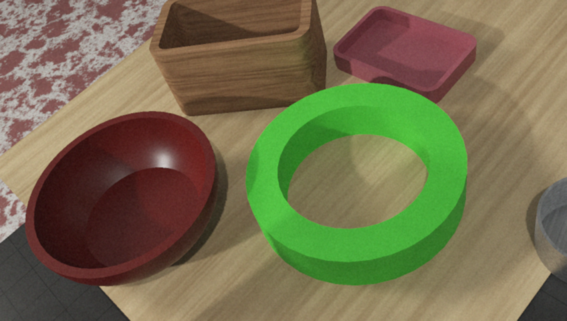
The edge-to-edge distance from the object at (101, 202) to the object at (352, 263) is 0.5 inches.
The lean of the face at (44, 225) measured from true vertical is 12°.
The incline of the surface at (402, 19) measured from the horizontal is 89°.
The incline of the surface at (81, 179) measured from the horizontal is 60°.
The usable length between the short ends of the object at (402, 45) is 2.7 inches.
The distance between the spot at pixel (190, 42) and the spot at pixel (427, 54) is 6.0 inches.
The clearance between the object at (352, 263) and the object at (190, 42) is 0.6 inches.
